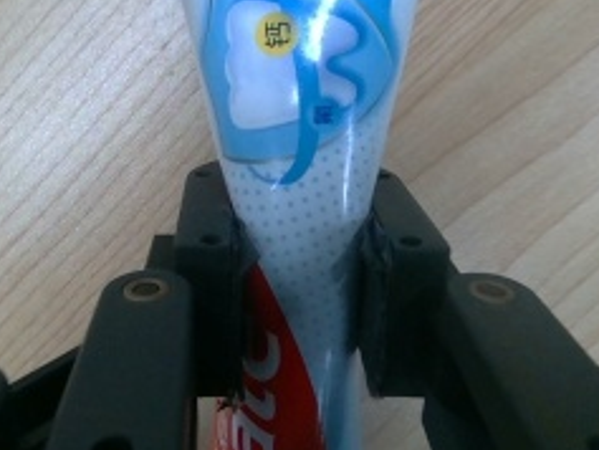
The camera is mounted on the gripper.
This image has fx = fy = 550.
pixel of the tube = (x=299, y=165)
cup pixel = Not found
